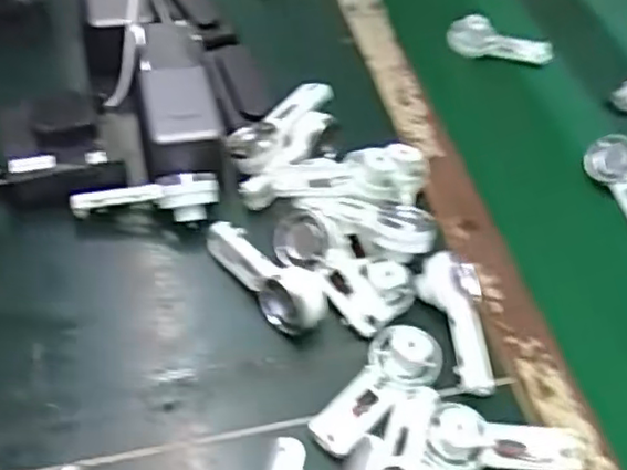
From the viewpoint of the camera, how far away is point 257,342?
0.464m

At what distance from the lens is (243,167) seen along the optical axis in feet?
1.729

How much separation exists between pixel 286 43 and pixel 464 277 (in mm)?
307

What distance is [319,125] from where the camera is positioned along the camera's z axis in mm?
534

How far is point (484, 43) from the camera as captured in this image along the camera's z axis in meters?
0.678

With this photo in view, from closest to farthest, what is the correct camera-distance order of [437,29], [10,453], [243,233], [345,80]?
[10,453] < [243,233] < [345,80] < [437,29]

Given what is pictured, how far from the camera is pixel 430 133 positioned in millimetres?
607

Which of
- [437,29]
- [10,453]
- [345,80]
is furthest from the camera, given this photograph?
[437,29]

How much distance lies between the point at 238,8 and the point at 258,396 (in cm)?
40.2

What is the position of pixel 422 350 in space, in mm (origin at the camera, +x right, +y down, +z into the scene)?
(66, 69, 444)

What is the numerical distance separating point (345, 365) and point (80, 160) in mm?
226

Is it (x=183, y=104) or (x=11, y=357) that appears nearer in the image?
(x=11, y=357)

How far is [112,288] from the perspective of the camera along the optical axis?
0.479 metres

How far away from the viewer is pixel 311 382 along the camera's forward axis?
45.1cm

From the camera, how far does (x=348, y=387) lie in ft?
1.437

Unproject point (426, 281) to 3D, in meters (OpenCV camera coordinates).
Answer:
(0.073, 0.030, 0.475)

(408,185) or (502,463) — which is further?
(408,185)

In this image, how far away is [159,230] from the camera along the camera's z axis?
511mm

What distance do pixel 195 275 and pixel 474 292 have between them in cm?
18.5

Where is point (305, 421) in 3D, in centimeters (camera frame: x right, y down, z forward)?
(-0.4, 10.8, 43.1)

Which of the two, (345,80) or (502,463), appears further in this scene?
(345,80)

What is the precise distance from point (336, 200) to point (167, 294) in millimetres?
128

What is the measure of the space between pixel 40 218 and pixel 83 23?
175 millimetres
